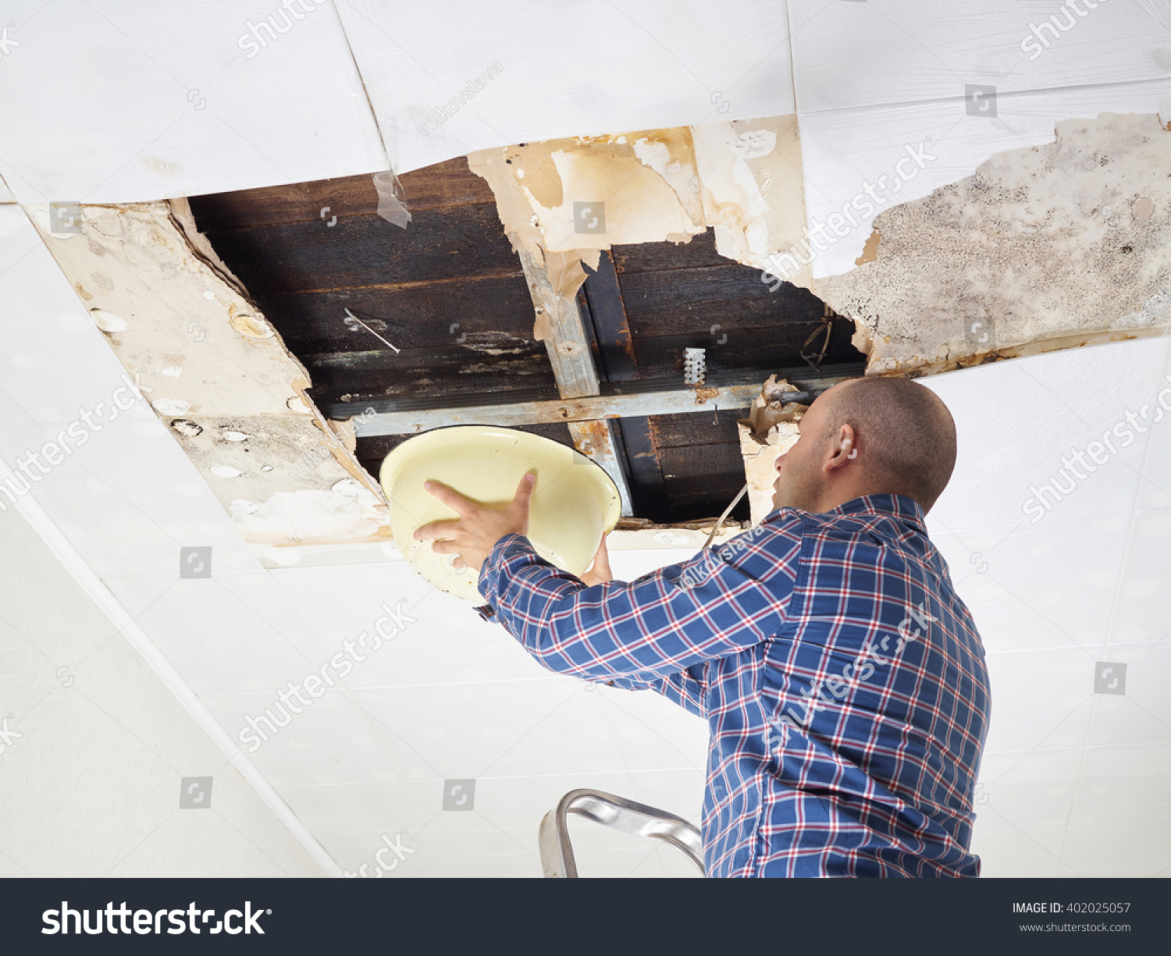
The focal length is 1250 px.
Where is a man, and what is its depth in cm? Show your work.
Location: (791, 645)
Edges: (430, 485), (973, 780)
Apparent span = √((973 - 430)² + (780 - 485)²) = 618 px
Real span ≈ 98.0 cm
Distance = focal length × real span / apparent span = 1250 × 98.0 / 618 = 198.2 cm
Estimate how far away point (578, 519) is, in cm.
247.7
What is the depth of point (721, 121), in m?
2.218
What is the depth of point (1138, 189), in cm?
226.6
